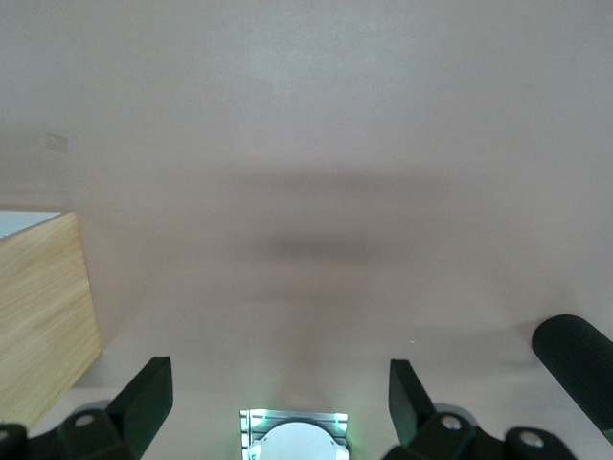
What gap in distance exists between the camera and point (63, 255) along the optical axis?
21.20 inches

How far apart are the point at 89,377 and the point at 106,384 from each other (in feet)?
0.109

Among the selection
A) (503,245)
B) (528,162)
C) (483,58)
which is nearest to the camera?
(483,58)

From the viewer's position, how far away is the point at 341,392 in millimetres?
654

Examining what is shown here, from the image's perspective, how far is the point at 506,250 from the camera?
0.556m

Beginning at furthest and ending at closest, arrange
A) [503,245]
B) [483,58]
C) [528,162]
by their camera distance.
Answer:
[503,245] > [528,162] > [483,58]

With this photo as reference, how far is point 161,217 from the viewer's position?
557 millimetres

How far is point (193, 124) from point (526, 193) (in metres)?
0.479

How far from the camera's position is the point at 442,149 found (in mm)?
510

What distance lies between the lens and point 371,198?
53.7 centimetres

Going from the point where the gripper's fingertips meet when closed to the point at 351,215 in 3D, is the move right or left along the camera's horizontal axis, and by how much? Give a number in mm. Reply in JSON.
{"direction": "right", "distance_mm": 74}

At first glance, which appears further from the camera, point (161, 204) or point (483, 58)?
point (161, 204)

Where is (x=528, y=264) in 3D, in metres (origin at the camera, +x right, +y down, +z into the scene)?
(0.334, 0.050, 0.561)

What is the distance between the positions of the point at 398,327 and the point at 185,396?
0.404 meters

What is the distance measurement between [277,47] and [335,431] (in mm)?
650

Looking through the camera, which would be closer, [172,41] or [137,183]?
[172,41]

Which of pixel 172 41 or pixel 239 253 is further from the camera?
pixel 239 253

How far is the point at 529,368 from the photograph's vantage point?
2.046ft

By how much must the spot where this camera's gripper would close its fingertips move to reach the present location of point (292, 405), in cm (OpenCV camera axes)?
(-1.9, 25.6, 50.4)

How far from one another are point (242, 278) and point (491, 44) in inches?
18.65

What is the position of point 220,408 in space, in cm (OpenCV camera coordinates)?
(-16.2, 32.5, 67.7)

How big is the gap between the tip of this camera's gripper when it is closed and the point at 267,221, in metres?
0.400

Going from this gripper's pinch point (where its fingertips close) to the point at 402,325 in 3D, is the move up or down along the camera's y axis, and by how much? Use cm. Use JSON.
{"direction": "down", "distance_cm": 9.3}

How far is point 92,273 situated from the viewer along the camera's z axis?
1.949 ft

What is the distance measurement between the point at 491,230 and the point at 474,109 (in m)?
0.177

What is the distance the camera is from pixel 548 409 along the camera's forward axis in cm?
65.0

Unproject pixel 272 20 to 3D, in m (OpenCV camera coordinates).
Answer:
(-0.046, -0.266, 0.465)
